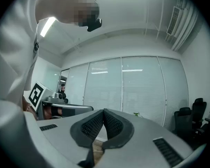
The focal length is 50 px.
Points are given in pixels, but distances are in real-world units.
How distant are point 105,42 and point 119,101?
7.328 ft

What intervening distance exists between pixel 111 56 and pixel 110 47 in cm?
47.3

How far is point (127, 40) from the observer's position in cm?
151.8

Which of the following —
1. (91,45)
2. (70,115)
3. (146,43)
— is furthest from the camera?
(91,45)

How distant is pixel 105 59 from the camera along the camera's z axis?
1.605m

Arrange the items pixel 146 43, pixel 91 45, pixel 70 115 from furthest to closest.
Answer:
1. pixel 91 45
2. pixel 146 43
3. pixel 70 115

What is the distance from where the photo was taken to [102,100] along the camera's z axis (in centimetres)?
133.0

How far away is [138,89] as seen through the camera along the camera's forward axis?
1.112 m

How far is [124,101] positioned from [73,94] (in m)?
1.702

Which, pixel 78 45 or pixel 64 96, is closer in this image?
pixel 64 96

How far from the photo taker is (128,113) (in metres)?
1.066

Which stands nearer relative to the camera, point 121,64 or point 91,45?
point 121,64

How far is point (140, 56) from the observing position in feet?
4.130

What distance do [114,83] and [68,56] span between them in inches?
125.19

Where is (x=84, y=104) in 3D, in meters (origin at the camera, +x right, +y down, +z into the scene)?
(-0.604, 0.611, 1.463)

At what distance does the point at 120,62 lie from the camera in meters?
1.426

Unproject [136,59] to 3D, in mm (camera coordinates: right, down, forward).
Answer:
(883, -689, 1289)

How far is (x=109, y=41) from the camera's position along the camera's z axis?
177.2 centimetres

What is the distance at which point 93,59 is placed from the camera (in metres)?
1.776

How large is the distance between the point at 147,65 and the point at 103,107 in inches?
63.73

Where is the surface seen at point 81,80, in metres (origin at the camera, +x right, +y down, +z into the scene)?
(-0.820, -0.113, 1.729)

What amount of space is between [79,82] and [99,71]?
799 mm

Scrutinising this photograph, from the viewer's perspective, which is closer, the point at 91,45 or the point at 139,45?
the point at 139,45
